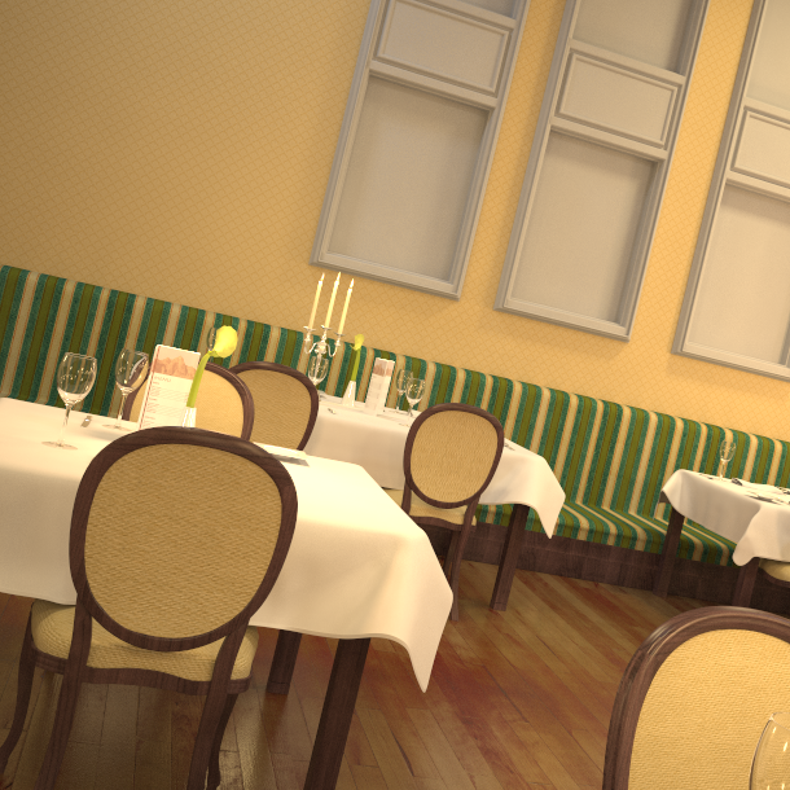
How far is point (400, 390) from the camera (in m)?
6.018
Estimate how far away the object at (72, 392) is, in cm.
284.6
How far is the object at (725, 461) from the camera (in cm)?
670.3
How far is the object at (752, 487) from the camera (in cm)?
672.3
